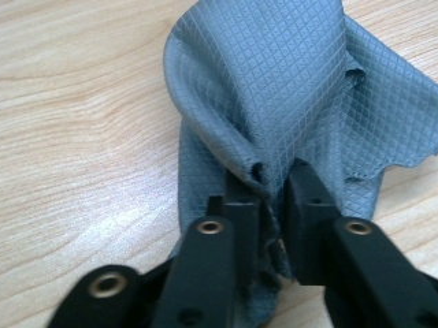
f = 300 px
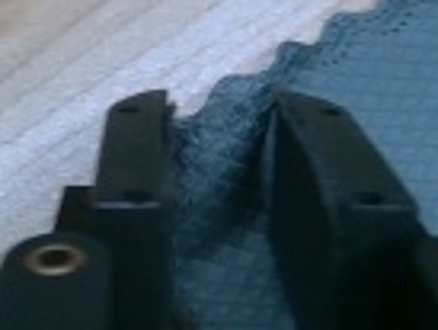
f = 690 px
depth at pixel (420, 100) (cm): 11
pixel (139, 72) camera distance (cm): 12
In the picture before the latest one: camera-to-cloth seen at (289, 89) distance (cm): 9
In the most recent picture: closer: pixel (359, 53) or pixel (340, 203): pixel (340, 203)
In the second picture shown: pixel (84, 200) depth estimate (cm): 8
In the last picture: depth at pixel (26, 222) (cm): 11
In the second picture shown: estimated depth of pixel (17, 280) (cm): 6
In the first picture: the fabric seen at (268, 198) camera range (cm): 8
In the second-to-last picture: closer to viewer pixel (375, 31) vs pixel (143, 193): pixel (143, 193)
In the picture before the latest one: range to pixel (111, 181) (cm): 12
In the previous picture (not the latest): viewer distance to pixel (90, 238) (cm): 11
